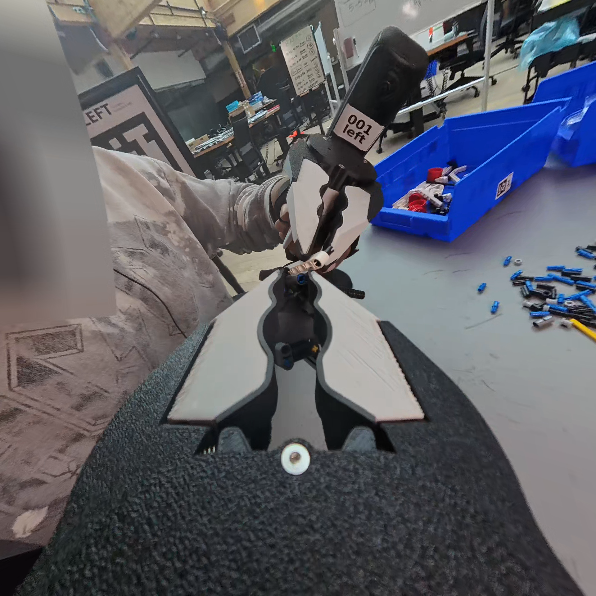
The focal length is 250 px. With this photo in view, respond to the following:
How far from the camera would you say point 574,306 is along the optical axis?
0.264 meters

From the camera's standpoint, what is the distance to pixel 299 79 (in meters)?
1.904

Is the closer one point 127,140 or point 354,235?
point 354,235

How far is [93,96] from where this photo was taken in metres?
0.561

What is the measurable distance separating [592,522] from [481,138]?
0.624 metres

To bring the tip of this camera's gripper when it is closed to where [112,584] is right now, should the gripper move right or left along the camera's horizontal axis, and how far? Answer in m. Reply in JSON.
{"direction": "left", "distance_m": 0.028}

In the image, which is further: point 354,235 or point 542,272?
point 542,272

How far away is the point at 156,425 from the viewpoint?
6.2 cm

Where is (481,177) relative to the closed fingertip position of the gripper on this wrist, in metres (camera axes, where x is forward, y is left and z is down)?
(0.213, -0.269, -0.162)

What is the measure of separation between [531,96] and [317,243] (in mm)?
3291

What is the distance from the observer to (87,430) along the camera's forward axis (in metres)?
0.221

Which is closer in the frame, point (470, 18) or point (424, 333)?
point (424, 333)

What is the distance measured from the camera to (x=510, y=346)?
0.264m

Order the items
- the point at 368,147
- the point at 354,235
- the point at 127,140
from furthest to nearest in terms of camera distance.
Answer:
the point at 127,140 → the point at 368,147 → the point at 354,235

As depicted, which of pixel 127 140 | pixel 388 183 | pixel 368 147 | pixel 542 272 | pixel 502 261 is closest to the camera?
pixel 368 147

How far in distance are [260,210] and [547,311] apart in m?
0.366

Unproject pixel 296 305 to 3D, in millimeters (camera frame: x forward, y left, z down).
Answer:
(143, 1, 5)

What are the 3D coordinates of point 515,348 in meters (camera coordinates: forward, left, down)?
(0.260, -0.227, 0.053)

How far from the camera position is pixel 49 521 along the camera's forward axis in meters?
0.201

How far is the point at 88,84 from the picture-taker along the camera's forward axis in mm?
4114

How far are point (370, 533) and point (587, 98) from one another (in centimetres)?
81.4

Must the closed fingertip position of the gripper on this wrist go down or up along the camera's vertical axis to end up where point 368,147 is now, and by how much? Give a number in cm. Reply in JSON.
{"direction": "up", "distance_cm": 13.2}

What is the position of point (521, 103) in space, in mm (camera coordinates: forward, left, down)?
(2372, -2122, -1848)

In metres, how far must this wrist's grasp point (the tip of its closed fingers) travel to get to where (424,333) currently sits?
0.233

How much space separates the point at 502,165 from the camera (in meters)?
0.383

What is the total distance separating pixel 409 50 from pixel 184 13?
24.209 ft

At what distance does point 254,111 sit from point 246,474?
205.84 inches
